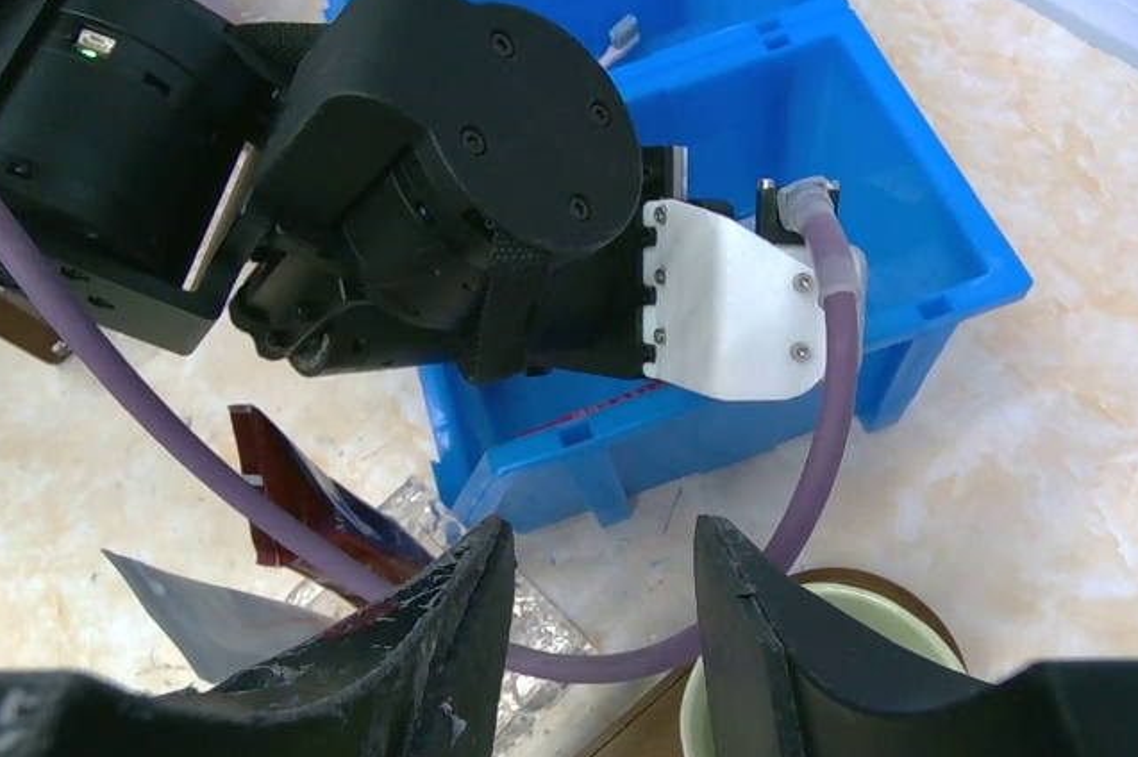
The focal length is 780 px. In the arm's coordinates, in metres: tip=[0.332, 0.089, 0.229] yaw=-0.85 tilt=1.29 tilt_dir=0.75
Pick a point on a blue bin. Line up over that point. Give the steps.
Blue bin: at (776, 93)
Going straight down, the gripper lands at: (659, 666)
Error right in the image ≈ 0.061 m
Error up in the image ≈ 0.239 m
Image right, in the arm's axes = (cos(yaw), sin(yaw)) = (cos(-0.85), sin(-0.85)) = (0.660, -0.751)
Image up, in the arm's axes = (-sin(yaw), cos(yaw)) = (0.751, 0.660)
Move = error right · image right + error up · image up = 0.061 · (0.660, -0.751) + 0.239 · (0.751, 0.660) = (0.220, 0.112) m
Target = tip + move = (0.332, 0.089) + (0.220, 0.112) = (0.552, 0.201) m
Distance to move = √(0.220² + 0.112²) = 0.247 m
Lined up to begin with (within 0.02 m)? 0.247 ≥ 0.02, so no
